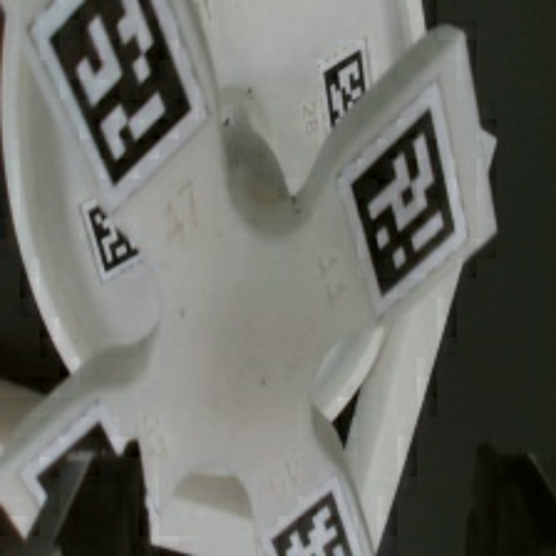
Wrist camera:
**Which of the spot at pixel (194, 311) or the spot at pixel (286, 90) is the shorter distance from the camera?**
The spot at pixel (194, 311).

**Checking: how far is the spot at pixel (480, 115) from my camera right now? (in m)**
Around 0.224 m.

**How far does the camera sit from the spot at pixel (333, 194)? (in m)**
Around 0.092 m.

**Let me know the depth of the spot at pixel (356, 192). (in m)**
Around 0.093 m.

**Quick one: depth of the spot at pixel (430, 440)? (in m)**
Around 0.269 m.

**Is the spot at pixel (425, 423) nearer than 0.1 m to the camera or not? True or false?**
False.

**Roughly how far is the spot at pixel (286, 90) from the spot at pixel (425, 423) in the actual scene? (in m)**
Around 0.158 m.

